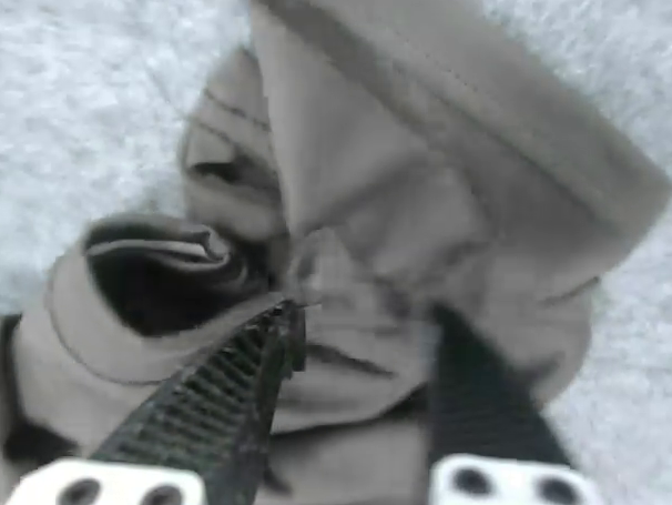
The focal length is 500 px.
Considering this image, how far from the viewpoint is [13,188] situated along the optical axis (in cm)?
13.6

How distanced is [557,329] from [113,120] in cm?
12.9

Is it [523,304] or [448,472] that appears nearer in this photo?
[448,472]

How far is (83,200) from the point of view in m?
0.138

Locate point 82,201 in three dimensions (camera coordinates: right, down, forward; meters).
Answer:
(-0.069, -0.014, 0.138)

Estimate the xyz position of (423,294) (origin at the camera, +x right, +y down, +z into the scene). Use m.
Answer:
(0.023, 0.011, 0.135)

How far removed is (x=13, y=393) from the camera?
142 millimetres

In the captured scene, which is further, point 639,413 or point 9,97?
point 639,413

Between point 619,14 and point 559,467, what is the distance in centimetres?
8.9

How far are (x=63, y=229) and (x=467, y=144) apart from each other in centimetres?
11.3

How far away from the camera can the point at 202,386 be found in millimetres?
99

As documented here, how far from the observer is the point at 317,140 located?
0.375 ft

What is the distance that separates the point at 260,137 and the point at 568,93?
0.231 ft

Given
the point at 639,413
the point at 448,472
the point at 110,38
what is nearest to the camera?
the point at 448,472

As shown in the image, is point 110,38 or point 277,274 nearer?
point 110,38

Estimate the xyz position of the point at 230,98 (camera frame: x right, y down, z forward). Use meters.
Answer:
(-0.024, -0.035, 0.115)

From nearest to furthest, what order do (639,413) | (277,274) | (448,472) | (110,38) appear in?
(448,472)
(110,38)
(277,274)
(639,413)

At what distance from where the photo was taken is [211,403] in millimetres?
95

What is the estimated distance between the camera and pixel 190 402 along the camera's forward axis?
3.72 inches

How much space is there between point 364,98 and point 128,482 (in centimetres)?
8.6

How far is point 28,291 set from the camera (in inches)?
6.29

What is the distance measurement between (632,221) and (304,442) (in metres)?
0.107

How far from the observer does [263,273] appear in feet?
0.445
